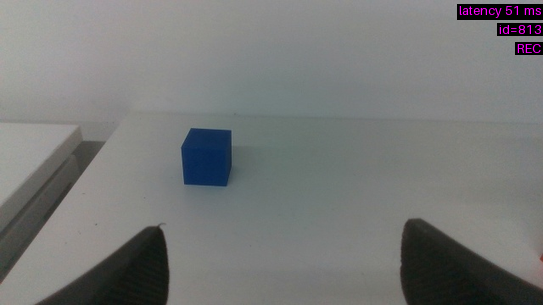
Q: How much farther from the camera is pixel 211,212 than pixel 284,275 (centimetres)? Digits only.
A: 7.3
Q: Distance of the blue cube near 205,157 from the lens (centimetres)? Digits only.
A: 43.6
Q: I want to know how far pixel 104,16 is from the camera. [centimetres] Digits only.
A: 55.9
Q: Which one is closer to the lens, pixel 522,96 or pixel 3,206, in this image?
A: pixel 3,206
